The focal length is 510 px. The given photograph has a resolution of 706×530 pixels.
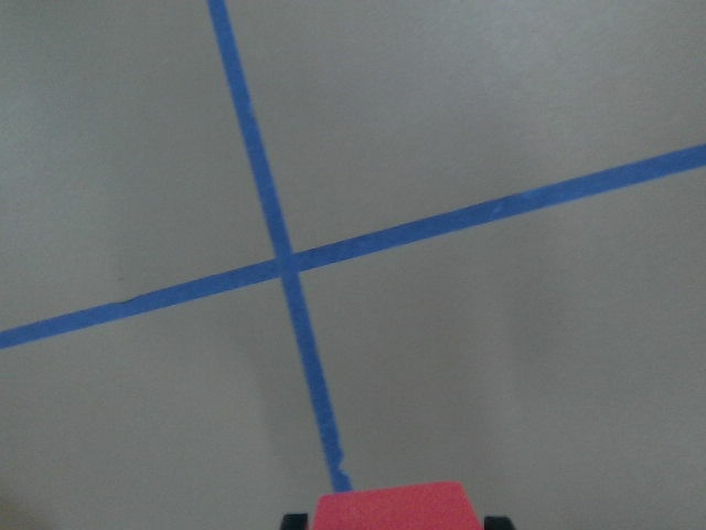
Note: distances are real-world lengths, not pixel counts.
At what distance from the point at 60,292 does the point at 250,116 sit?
150 mm

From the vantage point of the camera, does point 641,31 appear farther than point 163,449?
No

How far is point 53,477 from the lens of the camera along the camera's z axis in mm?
288

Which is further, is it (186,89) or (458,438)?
(186,89)

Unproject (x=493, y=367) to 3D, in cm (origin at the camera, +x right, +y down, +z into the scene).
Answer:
(6.7, 4.9, 24.2)

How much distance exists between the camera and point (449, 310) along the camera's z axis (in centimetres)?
24.8

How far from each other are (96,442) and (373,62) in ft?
0.838

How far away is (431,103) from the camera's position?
253 millimetres

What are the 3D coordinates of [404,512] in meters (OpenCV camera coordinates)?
(0.015, 0.076, 0.155)

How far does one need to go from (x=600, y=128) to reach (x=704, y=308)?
93mm

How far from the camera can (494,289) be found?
0.799 ft

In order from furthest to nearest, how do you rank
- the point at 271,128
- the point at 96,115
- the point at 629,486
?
the point at 96,115
the point at 271,128
the point at 629,486

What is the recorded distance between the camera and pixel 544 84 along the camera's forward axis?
0.242 meters

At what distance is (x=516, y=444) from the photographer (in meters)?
0.239

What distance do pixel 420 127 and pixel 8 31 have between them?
0.851ft

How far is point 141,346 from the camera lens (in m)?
0.280

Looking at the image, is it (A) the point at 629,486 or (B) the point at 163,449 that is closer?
(A) the point at 629,486

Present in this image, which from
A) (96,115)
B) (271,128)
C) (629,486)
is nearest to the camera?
(629,486)

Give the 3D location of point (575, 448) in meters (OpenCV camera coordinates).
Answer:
(0.102, 0.085, 0.234)

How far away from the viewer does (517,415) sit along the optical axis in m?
0.239

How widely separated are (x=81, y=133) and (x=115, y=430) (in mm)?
170

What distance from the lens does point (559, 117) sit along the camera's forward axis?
24.0cm

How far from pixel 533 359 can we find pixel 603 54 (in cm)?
14.6
